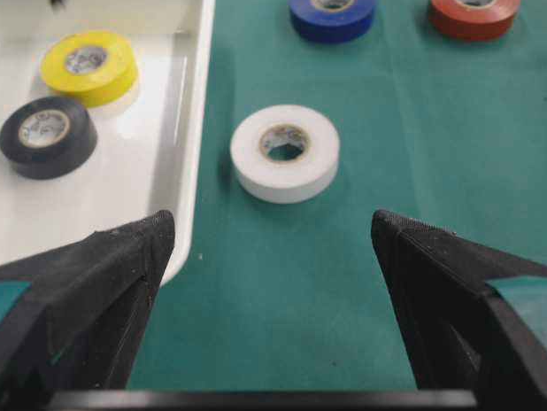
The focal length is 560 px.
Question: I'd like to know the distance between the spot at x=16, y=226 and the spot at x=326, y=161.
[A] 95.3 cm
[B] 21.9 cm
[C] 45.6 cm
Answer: B

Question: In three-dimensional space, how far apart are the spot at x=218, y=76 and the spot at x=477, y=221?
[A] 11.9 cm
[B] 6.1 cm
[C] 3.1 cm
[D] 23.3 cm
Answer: D

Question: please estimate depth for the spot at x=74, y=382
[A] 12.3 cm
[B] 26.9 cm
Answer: A

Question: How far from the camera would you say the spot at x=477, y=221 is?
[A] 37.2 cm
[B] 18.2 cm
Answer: A

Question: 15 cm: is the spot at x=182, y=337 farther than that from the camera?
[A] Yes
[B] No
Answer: A

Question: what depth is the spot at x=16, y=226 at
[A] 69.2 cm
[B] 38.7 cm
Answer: B

